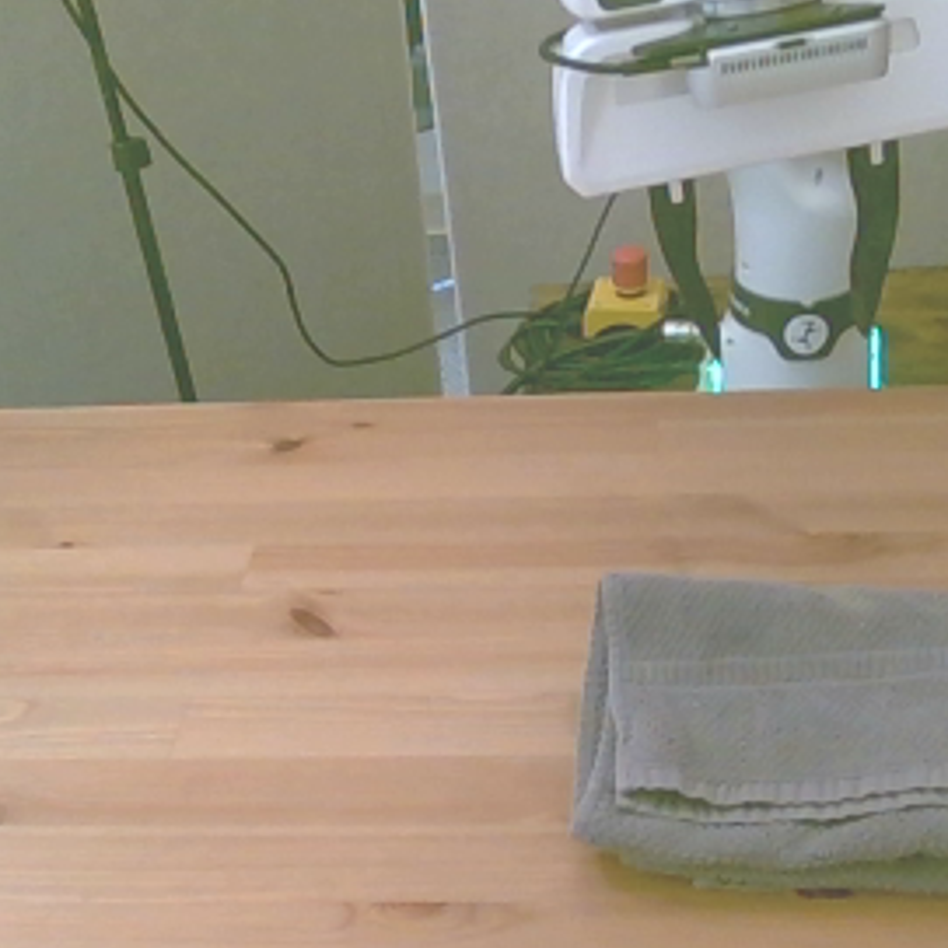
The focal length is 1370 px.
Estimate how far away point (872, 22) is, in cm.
61.7
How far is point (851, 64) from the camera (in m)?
0.621
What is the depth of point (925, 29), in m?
0.618
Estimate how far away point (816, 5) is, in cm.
60.8
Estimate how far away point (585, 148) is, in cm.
62.3
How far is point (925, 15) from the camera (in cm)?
61.5
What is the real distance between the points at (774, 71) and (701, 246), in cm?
8.7
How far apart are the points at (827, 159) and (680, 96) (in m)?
0.080
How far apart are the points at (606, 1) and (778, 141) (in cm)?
10.5
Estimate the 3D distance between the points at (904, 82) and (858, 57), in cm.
2.5
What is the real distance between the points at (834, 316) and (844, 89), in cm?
11.2
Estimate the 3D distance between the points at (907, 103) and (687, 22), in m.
0.113
